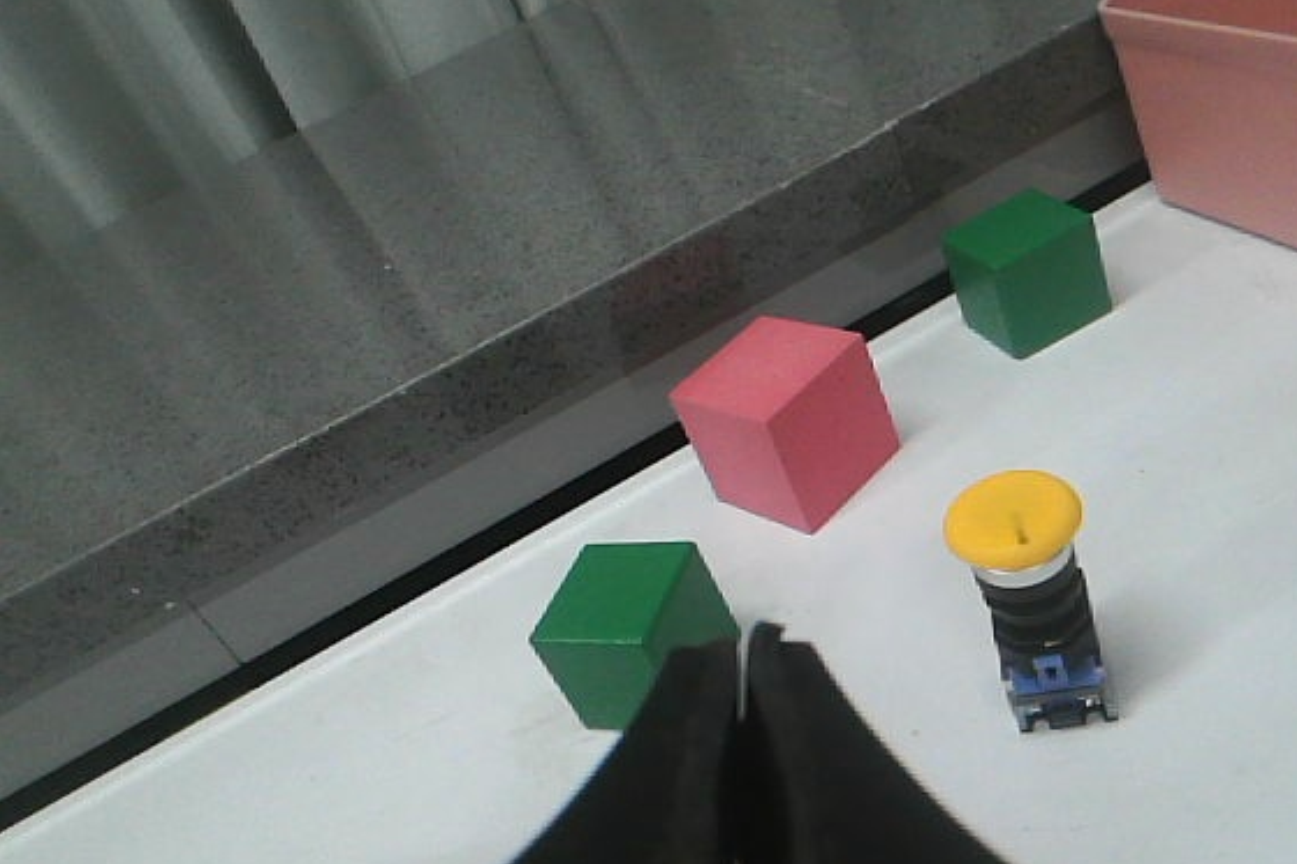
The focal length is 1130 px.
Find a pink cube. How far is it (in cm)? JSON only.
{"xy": [786, 415], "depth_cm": 43.5}
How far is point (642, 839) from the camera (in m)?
0.080
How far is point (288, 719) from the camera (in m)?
0.490
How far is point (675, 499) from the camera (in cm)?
51.4
